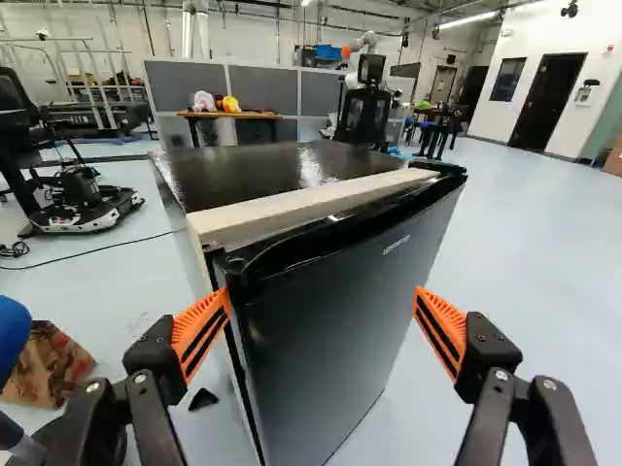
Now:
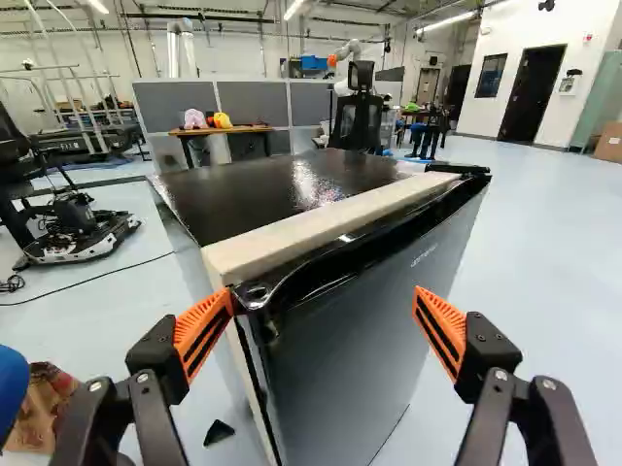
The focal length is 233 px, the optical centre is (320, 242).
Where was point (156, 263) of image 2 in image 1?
[156, 241]
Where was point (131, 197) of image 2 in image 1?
[136, 175]
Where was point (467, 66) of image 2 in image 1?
[485, 67]
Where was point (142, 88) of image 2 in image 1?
[153, 67]
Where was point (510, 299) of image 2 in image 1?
[496, 301]
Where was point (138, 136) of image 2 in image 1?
[147, 114]
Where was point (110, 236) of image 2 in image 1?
[114, 211]
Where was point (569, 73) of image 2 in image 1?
[586, 83]
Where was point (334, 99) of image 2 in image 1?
[344, 91]
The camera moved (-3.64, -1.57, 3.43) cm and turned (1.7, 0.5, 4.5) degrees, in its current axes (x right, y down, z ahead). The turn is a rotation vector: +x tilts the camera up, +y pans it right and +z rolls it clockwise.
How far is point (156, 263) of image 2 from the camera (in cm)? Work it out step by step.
Match in image 1: (156, 241)
Lens distortion: small
Corrected for the turn = (156, 241) rotated by (-1.7, -0.5, -4.5) degrees = (153, 261)
Disparity in x = 153 - 156 = -3 px, too small to triangulate
Depth ≈ 150.7 cm
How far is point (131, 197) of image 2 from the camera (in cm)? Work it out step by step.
Match in image 1: (136, 175)
Lens distortion: small
Corrected for the turn = (136, 175) rotated by (-1.7, -0.5, -4.5) degrees = (130, 197)
Disparity in x = 130 - 131 = -1 px, too small to triangulate
Depth ≈ 265.7 cm
